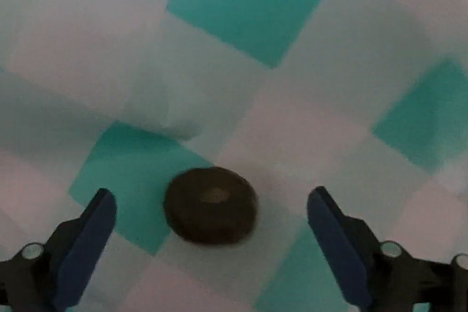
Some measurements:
Looking at the dark round fruit, how wide is it?
A) 0.023 meters
B) 0.040 meters

B

Give me the range from the camera to the dark round fruit.
A) 0.068 meters
B) 0.115 meters

B

